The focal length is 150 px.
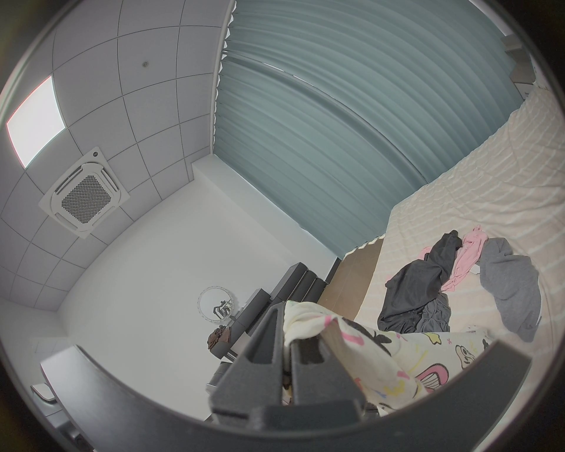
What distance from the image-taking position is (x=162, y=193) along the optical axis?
6.902ft

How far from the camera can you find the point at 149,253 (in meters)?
1.805

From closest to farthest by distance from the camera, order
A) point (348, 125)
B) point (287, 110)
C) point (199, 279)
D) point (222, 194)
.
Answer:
point (348, 125) < point (287, 110) < point (199, 279) < point (222, 194)

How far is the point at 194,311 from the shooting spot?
1.718 metres

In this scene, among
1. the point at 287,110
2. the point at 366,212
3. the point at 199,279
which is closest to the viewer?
the point at 287,110

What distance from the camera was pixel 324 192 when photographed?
177.5 centimetres

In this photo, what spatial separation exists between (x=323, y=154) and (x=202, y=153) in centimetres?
206.1

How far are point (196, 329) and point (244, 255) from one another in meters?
1.267

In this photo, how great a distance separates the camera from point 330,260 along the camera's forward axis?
2.326 m

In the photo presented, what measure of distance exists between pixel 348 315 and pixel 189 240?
2309mm

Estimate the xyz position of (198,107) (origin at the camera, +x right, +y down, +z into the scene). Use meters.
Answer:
(-1.132, -1.599, 1.568)

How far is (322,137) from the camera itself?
134.2 centimetres

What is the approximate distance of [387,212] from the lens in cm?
143.0

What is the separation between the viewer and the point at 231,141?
2055 millimetres

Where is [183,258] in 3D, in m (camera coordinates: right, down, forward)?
(-1.443, 0.469, 1.961)

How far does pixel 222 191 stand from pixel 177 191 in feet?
3.151

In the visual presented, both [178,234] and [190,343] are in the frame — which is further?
[178,234]

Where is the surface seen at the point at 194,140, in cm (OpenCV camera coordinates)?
(-134.4, -132.4, 195.4)

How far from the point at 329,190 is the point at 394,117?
1008 millimetres

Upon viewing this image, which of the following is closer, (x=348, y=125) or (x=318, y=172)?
(x=348, y=125)

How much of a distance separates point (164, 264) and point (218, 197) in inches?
53.21

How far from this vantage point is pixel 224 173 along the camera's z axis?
238.2cm
